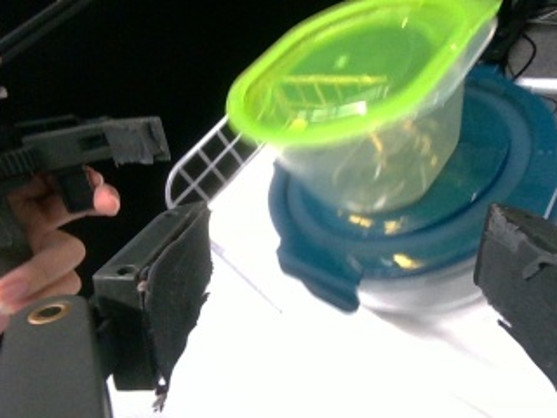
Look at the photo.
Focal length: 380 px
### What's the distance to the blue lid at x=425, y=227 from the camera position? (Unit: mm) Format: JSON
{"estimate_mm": 158}

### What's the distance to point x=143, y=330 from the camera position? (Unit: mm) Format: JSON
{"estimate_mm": 68}

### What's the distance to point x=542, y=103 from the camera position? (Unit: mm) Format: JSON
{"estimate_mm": 172}

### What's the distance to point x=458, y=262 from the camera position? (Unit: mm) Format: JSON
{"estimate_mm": 144}

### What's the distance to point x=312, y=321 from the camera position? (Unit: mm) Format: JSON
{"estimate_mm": 447}

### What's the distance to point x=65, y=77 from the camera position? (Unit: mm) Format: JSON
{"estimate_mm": 996}

